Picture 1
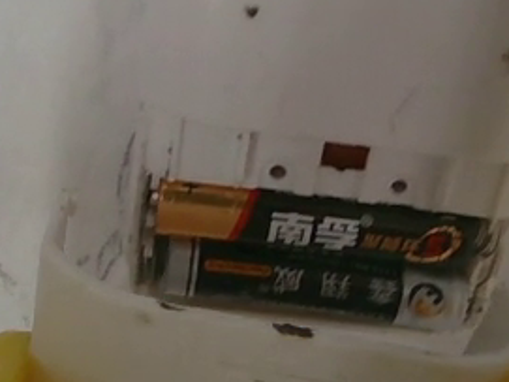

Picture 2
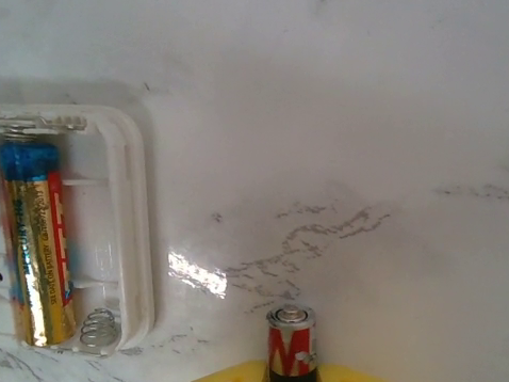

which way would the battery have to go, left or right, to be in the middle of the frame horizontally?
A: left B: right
B

